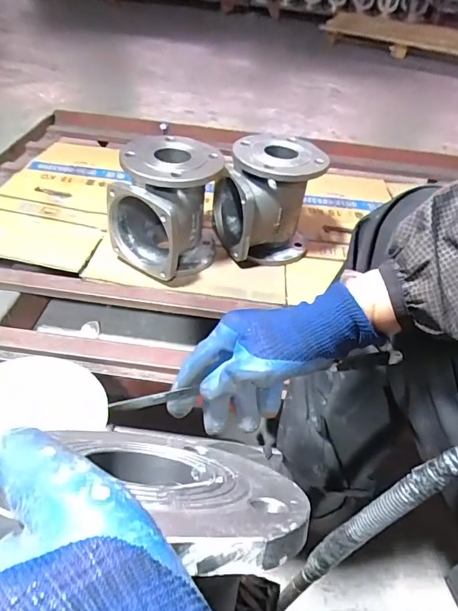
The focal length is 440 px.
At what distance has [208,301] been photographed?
801 millimetres

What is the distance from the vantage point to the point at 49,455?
0.515 ft

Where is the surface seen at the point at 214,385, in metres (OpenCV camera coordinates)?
(-0.012, 0.067, 0.367)

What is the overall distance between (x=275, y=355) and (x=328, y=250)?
676mm

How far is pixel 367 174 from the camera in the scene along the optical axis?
1.355m

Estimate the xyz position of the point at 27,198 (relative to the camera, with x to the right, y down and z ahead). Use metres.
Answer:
(-0.447, -0.237, 0.979)

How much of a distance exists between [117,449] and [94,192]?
35.12 inches

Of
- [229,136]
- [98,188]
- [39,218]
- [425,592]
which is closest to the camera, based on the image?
[425,592]

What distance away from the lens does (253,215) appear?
80.5 cm

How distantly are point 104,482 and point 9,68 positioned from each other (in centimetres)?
245.4

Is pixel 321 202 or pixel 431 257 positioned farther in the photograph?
pixel 321 202

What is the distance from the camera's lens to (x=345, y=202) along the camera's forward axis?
1.118m

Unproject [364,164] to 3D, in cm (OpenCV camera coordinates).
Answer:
(42.1, -43.8, 139.5)

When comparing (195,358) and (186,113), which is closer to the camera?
(195,358)

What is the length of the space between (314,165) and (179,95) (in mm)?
1524

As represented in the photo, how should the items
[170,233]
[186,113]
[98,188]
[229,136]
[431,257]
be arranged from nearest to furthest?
[431,257]
[170,233]
[98,188]
[229,136]
[186,113]

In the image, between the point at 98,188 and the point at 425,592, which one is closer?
the point at 425,592

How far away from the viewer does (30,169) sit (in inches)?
41.81

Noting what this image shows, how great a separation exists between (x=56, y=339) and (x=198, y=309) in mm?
246

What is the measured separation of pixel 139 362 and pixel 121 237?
0.855ft

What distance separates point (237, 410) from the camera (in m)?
0.382

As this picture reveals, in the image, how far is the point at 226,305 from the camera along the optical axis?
0.803m

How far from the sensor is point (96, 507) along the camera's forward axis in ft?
0.445
